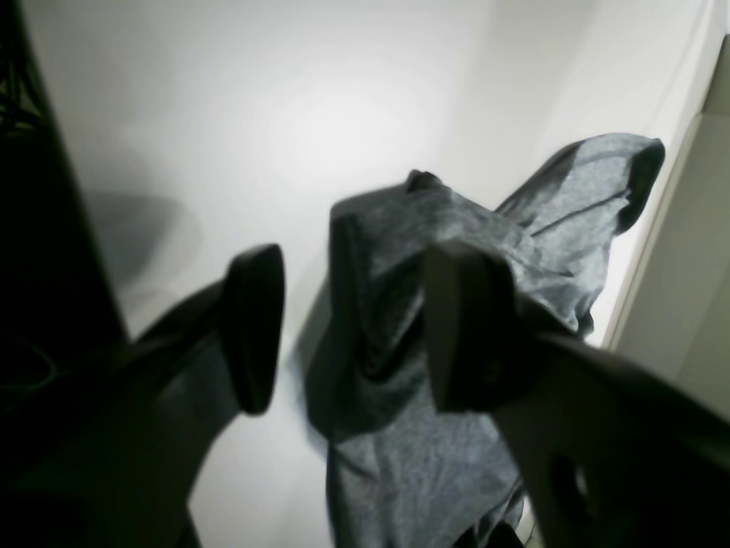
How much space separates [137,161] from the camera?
112 mm

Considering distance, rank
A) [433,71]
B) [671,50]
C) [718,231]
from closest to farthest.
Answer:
[433,71] → [671,50] → [718,231]

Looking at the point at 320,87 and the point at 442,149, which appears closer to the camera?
the point at 320,87

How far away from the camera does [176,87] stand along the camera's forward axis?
113 millimetres

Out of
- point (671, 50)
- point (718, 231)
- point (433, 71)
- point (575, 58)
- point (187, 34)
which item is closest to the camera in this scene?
point (187, 34)

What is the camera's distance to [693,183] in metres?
0.625

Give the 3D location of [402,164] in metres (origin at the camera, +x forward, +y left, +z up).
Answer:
(0.185, -0.017, 0.049)

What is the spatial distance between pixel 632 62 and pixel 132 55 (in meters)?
0.386

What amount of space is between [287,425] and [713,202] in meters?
0.726

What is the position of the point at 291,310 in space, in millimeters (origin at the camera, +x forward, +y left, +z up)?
(167, 30, -15)

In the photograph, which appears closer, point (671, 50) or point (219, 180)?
point (219, 180)

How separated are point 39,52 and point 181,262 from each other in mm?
61

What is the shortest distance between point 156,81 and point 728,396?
890 mm

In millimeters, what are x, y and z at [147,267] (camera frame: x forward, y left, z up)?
(123, 65, 2)

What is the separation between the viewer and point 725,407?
668mm

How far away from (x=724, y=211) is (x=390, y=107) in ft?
2.239

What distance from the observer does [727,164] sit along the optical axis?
1.937 ft

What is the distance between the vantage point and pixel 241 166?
0.133 m

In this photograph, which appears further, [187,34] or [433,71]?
[433,71]

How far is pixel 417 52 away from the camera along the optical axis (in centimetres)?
17.0

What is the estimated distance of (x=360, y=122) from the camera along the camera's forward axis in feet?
0.528

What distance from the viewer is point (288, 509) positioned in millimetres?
207

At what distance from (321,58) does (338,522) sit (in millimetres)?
234
